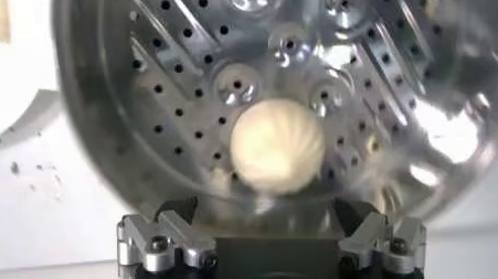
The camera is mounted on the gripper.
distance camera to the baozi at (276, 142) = 26.3cm
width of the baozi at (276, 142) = 7.0cm
